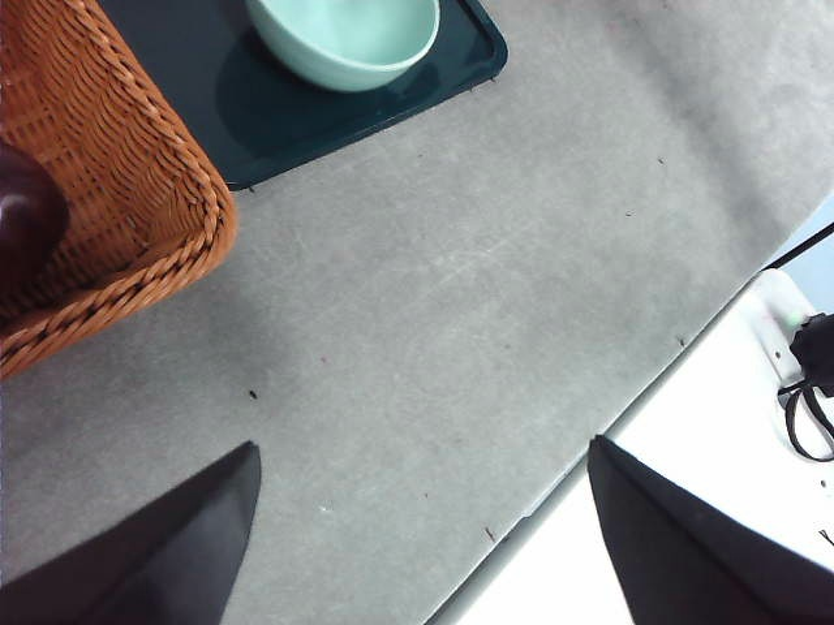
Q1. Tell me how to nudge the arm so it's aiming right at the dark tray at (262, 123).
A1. Left by 10.2 centimeters; up by 5.3 centimeters

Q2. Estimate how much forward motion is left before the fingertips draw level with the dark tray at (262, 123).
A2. 27.6 centimeters

